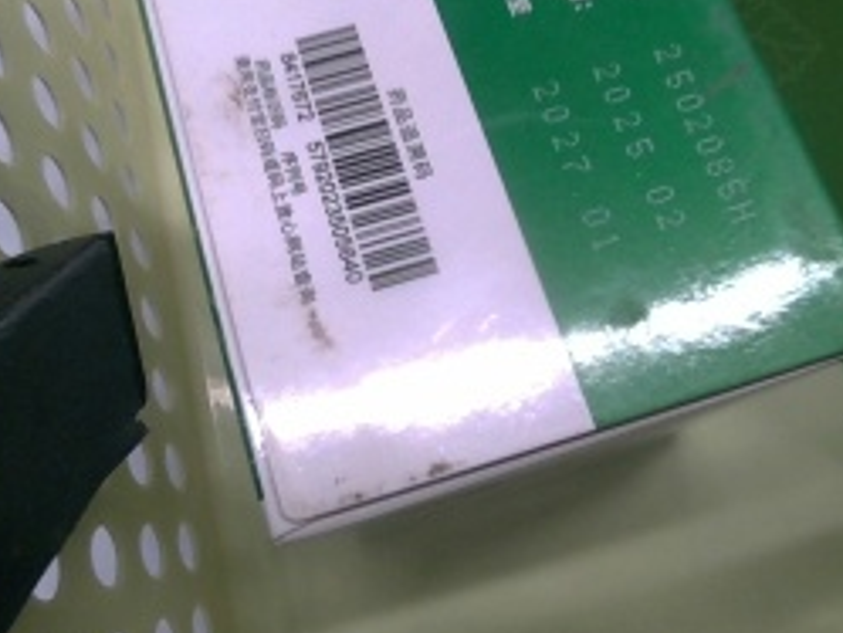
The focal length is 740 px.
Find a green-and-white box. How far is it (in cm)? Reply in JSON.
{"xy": [526, 255], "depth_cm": 8.8}
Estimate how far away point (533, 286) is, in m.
0.087
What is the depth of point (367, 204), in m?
0.089
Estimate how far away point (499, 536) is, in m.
0.155
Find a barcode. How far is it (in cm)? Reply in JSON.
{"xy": [387, 231], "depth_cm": 8.8}
